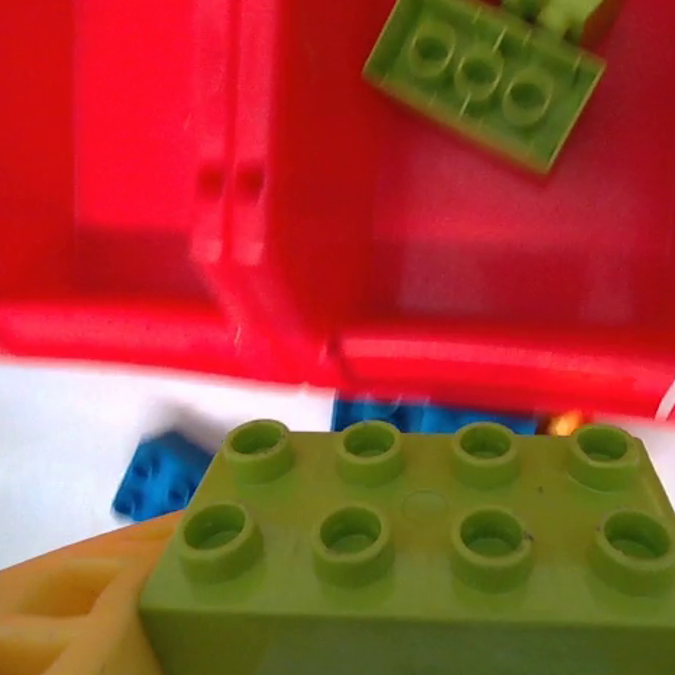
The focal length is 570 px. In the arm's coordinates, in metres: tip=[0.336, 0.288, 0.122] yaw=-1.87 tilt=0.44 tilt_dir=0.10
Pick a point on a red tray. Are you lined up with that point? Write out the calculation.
Red tray: at (507, 362)
Where the gripper would land: (424, 539)
Offset right in the picture ~ 0.011 m
Offset up in the picture ~ 0.023 m
Picture right, in the arm's axes = (cos(yaw), sin(yaw)) = (cos(-1.87), sin(-1.87)) = (-0.295, -0.956)
Picture up, in the arm's axes = (-sin(yaw), cos(yaw)) = (0.956, -0.295)
Move = offset right * picture right + offset up * picture up = 0.011 * (-0.295, -0.956) + 0.023 * (0.956, -0.295) = (0.019, -0.017) m
Target = tip + move = (0.336, 0.288) + (0.019, -0.017) = (0.355, 0.271) m
Length of the move = sqrt(0.019**2 + (-0.017)**2) = 0.025 m
Lined up (within 0.02 m)? 0.025 >= 0.02, so no
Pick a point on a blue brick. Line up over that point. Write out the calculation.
Blue brick: at (165, 474)
Where the gripper would land: (424, 539)
Offset right in the picture ~ -0.110 m
Offset up in the picture ~ -0.023 m (measured parallel to the ground, though from here the point appears above the landing spot)
Picture right, in the arm's axes = (cos(yaw), sin(yaw)) = (cos(-1.87), sin(-1.87)) = (-0.295, -0.956)
Picture up, in the arm's axes = (-sin(yaw), cos(yaw)) = (0.956, -0.295)
Move = offset right * picture right + offset up * picture up = -0.110 * (-0.295, -0.956) + (-0.023) * (0.956, -0.295) = (0.010, 0.112) m
Target = tip + move = (0.336, 0.288) + (0.010, 0.112) = (0.346, 0.400) m
Length of the move = sqrt(0.010**2 + 0.112**2) = 0.112 m
Lined up before moving (within 0.02 m)? 0.112 >= 0.02, so no
